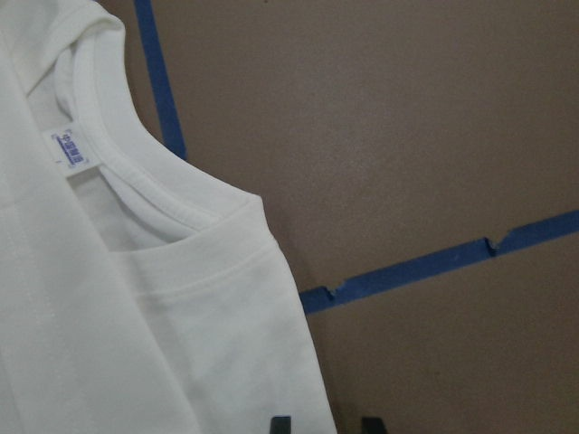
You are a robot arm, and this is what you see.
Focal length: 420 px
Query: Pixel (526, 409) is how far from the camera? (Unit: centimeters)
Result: That's 15.7 cm.
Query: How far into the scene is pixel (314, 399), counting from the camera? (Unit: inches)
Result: It's 6.2 in away.
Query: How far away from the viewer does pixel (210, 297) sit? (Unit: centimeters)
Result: It's about 17.6 cm away.
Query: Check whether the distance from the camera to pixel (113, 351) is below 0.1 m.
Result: no
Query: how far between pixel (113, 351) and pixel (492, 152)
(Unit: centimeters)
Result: About 19.4 cm, straight-line.
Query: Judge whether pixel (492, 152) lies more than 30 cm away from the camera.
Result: no
